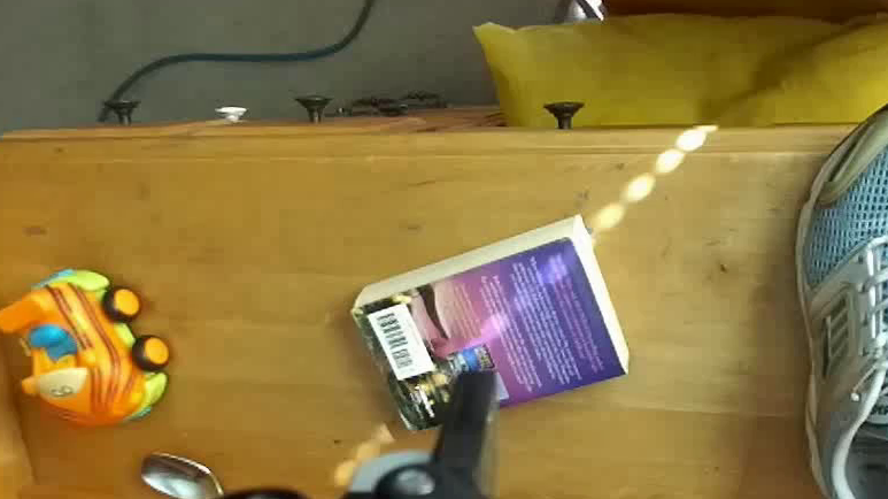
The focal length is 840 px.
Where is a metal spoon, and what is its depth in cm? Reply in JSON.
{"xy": [180, 477], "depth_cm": 68.7}
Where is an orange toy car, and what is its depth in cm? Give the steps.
Location: (90, 350)
Endpoints: (43, 280), (127, 421)
Span in pixels = sqrt((127 - 43)**2 + (421 - 280)**2) = 164 px
Physical span ~ 12.1 cm
Distance = focal length * physical span / span in pixels = 840 * 12.1 / 164 = 62.0 cm
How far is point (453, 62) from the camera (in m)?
1.310
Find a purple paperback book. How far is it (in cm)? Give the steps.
Location: (520, 316)
Endpoints: (379, 366), (607, 293)
Span in pixels = sqrt((607 - 379)**2 + (366 - 293)**2) = 239 px
Physical span ~ 17.2 cm
Distance = focal length * physical span / span in pixels = 840 * 17.2 / 239 = 60.5 cm
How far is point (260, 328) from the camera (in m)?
0.646
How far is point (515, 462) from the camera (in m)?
0.634
